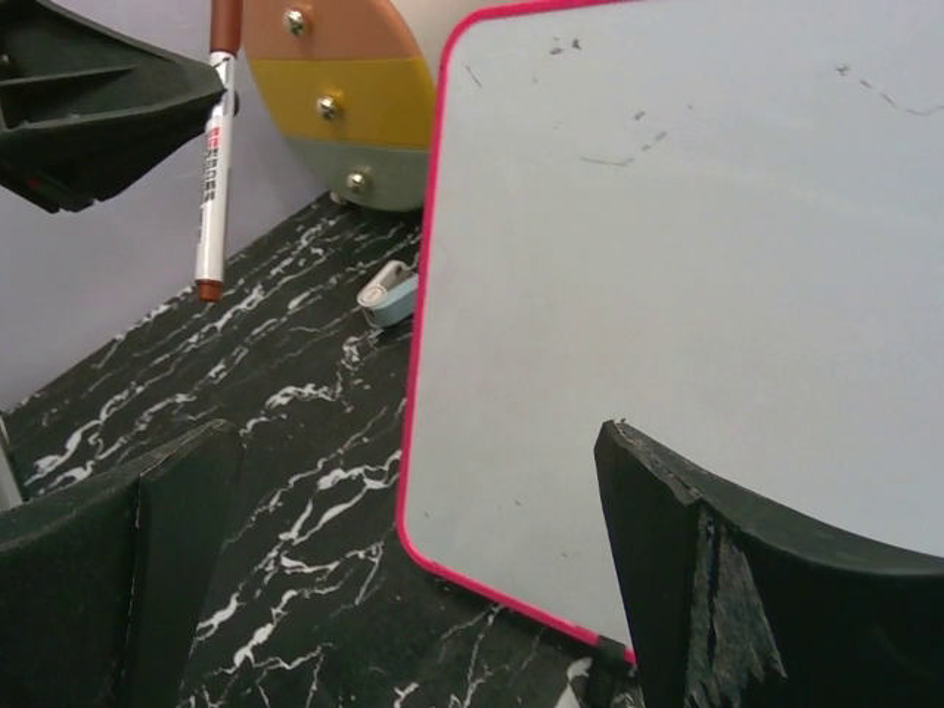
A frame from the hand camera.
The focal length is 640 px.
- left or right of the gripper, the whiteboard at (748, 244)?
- Pretty sure it's right.
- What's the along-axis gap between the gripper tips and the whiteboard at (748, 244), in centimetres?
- 11.3 centimetres forward.
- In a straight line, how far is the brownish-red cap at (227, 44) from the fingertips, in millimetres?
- Around 194 millimetres to the brownish-red cap at (227, 44).
